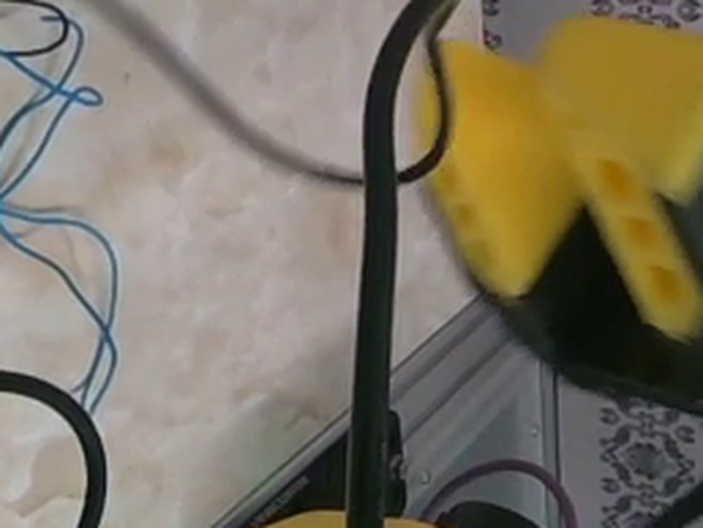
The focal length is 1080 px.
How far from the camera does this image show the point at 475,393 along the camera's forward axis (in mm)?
695

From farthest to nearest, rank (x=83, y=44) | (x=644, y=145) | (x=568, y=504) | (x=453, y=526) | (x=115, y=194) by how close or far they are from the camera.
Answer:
(x=568, y=504) → (x=453, y=526) → (x=115, y=194) → (x=83, y=44) → (x=644, y=145)

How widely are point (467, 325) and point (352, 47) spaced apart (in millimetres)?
219

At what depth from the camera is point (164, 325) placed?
0.444m

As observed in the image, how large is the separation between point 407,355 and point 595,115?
42.7 cm

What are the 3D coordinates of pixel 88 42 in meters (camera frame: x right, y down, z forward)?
(-0.096, -0.081, 0.385)

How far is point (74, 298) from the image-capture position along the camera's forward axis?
1.316 ft

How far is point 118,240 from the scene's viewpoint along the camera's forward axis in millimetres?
415

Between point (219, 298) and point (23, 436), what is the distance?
0.361 ft

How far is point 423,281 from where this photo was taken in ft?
2.024

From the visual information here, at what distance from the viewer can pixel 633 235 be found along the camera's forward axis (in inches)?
7.95

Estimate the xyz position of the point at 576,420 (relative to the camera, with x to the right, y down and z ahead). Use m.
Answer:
(0.167, 0.115, 0.807)

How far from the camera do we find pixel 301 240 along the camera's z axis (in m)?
0.513

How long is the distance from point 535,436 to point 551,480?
0.042 m

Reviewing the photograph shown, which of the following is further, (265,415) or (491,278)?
(265,415)

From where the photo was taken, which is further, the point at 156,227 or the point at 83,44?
the point at 156,227

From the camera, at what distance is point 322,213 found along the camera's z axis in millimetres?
525
